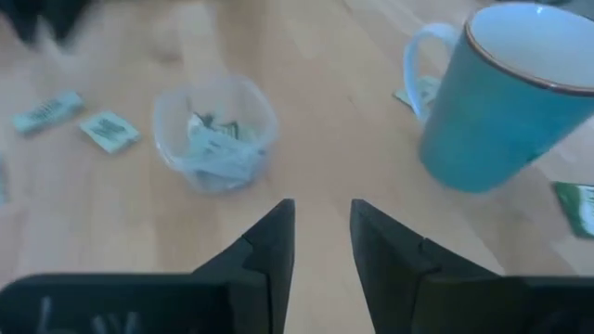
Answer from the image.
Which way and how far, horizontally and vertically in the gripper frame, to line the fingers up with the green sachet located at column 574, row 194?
right by 22.1 cm; down by 5.3 cm
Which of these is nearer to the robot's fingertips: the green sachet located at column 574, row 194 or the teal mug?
teal mug
